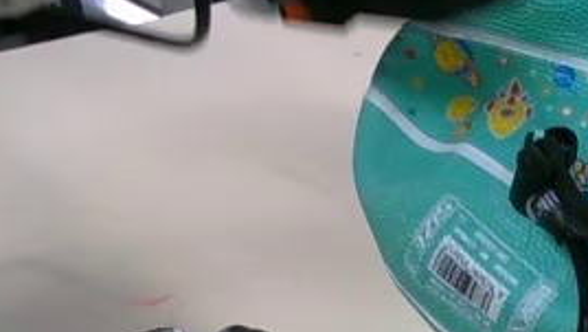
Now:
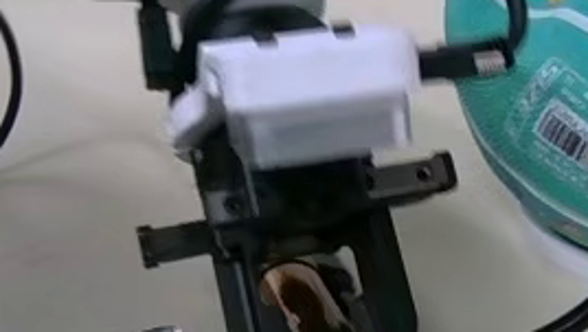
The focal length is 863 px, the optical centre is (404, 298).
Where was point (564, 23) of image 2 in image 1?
[463, 159]
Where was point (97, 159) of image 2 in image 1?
[46, 276]
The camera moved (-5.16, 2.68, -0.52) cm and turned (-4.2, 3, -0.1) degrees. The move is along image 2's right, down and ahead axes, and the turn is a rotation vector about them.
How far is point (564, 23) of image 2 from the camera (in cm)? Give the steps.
Match in image 1: (463, 159)
Lens distortion: small
Without the rotation = (463, 159) rotated by (4.2, -3, 0.1) degrees = (419, 94)
Shift in x = 419 − 564 = -145 px
Pixels from centre = 419 − 404 = 15 px
Depth = (focal length × move right − pixels from centre × move ahead) ÷ shift = (863 × (-5.16) − 15 × (-0.52)) ÷ (-145) = (-4453.08 − (-7.8)) ÷ (-145) = -4445.28 ÷ (-145) = 30.7 cm
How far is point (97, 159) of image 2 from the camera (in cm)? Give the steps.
Match in image 1: (46, 276)
Lens distortion: small
Without the rotation = (46, 276) rotated by (4.2, -3, 0.1) degrees = (-10, 210)
Shift in x = -10 − 97 = -107 px
Pixels from centre = -10 − 404 = -414 px
Depth = (focal length × move right − pixels from centre × move ahead) ÷ shift = (863 × (-5.16) − (-414) × (-0.52)) ÷ (-107) = (-4453.08 − 215.28) ÷ (-107) = -4668.36 ÷ (-107) = 43.6 cm
